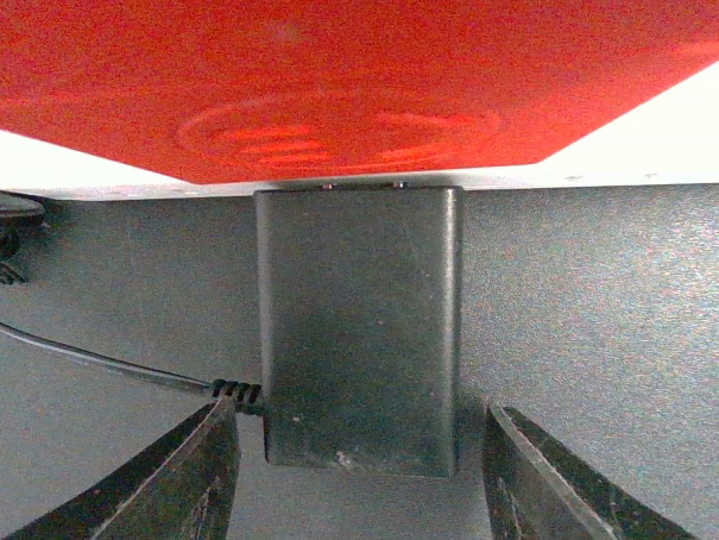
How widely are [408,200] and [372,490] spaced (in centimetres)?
6.8

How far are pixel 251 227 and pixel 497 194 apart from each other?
5.4cm

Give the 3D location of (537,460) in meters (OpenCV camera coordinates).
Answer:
(0.027, 0.029, 0.070)

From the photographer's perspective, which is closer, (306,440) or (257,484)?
(306,440)

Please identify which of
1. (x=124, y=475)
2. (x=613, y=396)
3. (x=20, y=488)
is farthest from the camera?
(x=20, y=488)

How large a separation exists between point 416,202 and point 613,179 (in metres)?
0.04

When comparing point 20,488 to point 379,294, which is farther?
point 20,488

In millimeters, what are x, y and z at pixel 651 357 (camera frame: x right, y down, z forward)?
(60, 18, 95)

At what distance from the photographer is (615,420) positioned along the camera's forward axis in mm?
97

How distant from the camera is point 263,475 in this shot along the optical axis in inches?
4.28

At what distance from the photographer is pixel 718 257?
3.64 inches

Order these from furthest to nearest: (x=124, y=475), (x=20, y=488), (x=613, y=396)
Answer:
(x=20, y=488) → (x=613, y=396) → (x=124, y=475)

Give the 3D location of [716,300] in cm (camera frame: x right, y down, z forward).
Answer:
(7.2, 0.6, 9.3)

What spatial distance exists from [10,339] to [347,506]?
0.09 meters

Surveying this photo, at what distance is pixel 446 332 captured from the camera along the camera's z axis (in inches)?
3.07

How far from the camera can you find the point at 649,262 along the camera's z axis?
0.09 m

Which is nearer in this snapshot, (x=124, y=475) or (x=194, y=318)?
(x=124, y=475)

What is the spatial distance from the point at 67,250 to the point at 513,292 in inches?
4.12

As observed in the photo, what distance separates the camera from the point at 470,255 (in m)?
0.10

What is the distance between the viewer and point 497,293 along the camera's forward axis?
0.324 feet

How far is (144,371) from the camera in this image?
0.359ft

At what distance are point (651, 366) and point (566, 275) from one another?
26 millimetres

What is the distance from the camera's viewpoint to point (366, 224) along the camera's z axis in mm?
76
